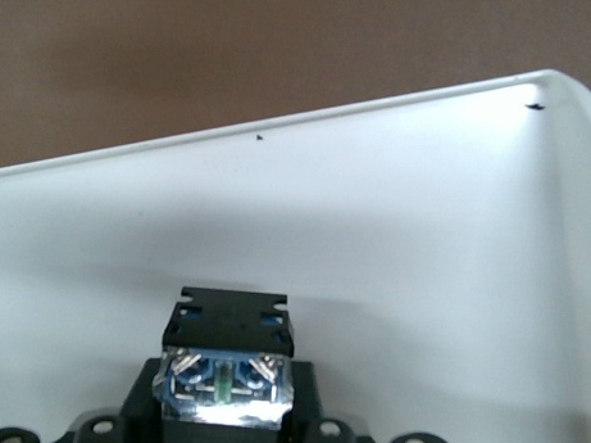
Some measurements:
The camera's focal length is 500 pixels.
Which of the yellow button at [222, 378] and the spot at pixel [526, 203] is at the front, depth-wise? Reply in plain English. The yellow button at [222, 378].
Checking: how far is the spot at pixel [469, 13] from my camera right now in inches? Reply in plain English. Estimated at 14.0 inches.
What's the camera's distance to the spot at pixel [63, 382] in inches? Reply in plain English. Around 7.7 inches.
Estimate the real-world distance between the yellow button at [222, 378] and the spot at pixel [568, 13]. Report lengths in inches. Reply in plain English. Best guess: 14.0 inches.
